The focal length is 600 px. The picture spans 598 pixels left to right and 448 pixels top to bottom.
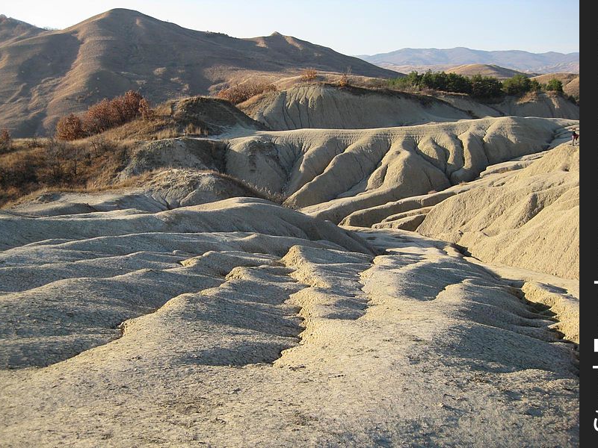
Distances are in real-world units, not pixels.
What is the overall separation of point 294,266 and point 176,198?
14.4 meters

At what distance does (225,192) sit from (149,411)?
21971 mm

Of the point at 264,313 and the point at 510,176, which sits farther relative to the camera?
the point at 510,176

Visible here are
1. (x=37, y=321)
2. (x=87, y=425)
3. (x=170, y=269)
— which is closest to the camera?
(x=87, y=425)

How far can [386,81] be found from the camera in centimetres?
7424

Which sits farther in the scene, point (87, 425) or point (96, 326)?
point (96, 326)

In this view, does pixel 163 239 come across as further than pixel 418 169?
No

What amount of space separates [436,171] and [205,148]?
15.2 m

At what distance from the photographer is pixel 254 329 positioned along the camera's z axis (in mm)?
7781

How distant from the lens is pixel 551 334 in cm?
886

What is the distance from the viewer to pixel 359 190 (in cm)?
3886

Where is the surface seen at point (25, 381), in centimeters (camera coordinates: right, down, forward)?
(-252, 145, 557)

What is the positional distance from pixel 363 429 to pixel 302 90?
55.2m

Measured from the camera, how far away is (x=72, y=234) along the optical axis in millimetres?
14130

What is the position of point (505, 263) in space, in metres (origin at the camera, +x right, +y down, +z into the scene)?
(6.88, 1.30, 19.90)

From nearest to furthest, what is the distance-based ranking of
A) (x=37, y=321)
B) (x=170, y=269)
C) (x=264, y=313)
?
(x=37, y=321) → (x=264, y=313) → (x=170, y=269)

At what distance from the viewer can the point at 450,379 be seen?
593 centimetres

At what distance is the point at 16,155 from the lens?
1212 inches

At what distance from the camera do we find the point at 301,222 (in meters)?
20.1

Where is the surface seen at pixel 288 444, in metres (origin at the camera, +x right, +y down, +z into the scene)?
(-0.07, 1.63, 4.43)

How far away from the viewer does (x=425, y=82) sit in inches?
2729

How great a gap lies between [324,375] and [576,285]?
34.6 ft

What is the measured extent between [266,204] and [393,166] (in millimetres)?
20459
